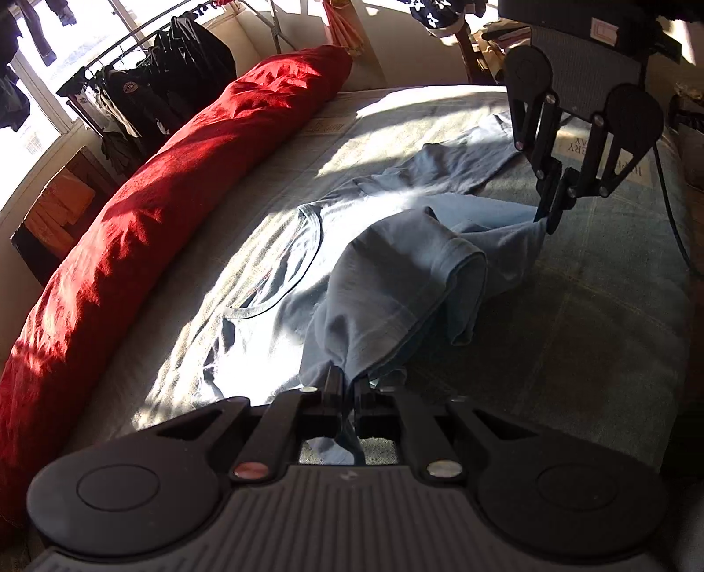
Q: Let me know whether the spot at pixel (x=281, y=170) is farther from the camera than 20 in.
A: Yes
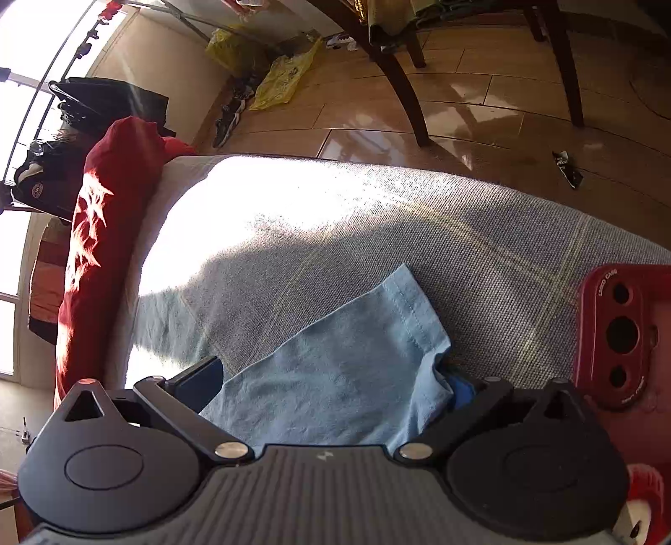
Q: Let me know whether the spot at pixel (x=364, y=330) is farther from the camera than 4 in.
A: Yes
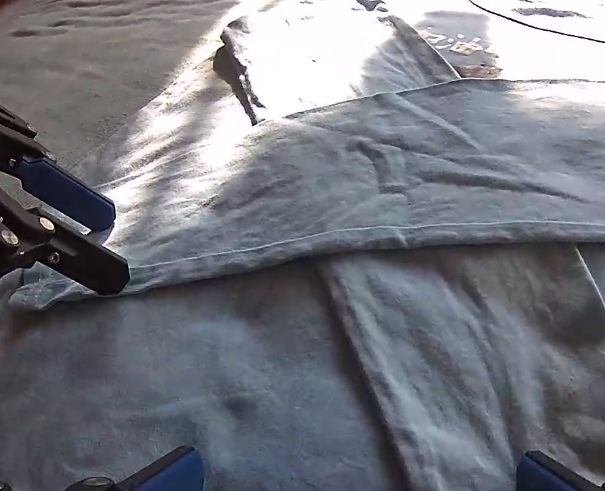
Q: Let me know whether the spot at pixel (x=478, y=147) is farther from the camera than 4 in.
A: Yes
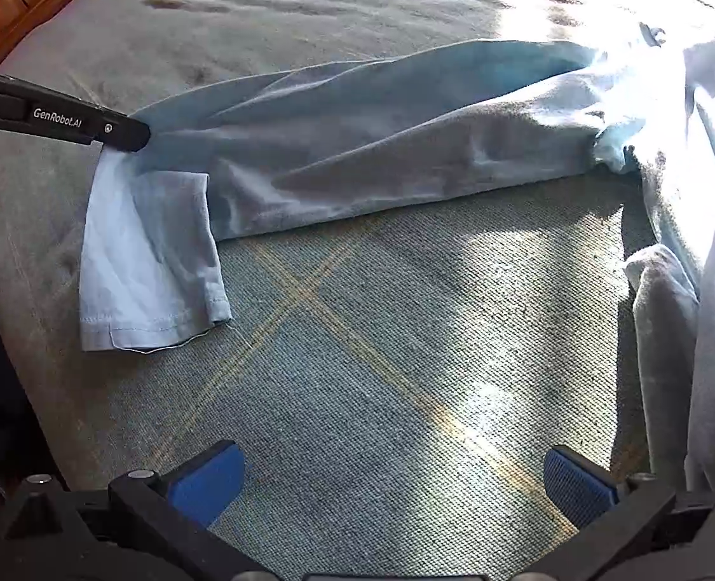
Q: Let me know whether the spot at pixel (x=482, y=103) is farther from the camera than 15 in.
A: No
